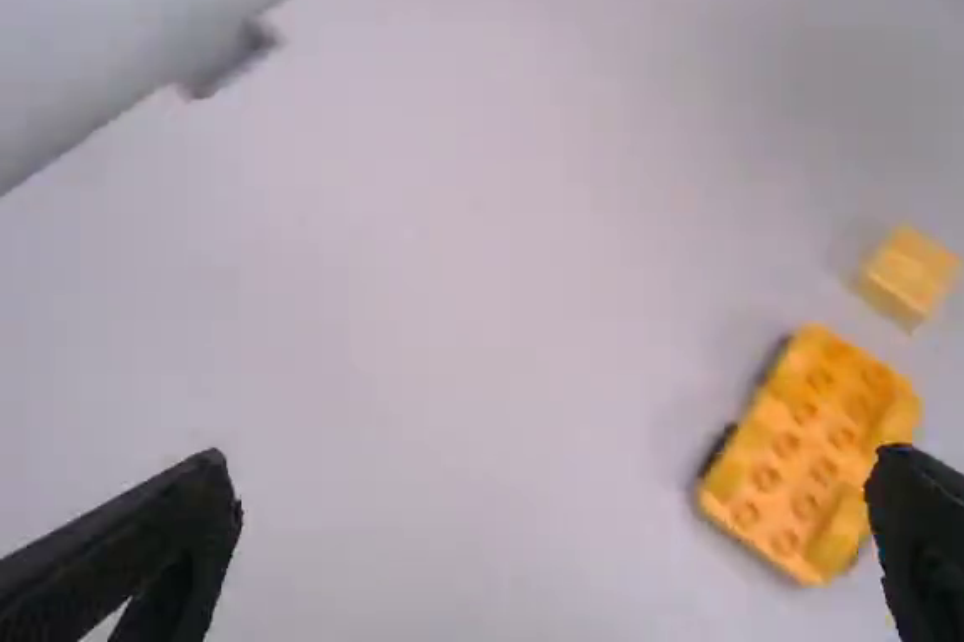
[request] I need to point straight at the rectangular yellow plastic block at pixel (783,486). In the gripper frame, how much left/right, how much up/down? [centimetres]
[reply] 8.8 to the right and 11.8 down
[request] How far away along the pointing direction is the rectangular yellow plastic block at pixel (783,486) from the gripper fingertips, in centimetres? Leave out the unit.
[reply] 11.2
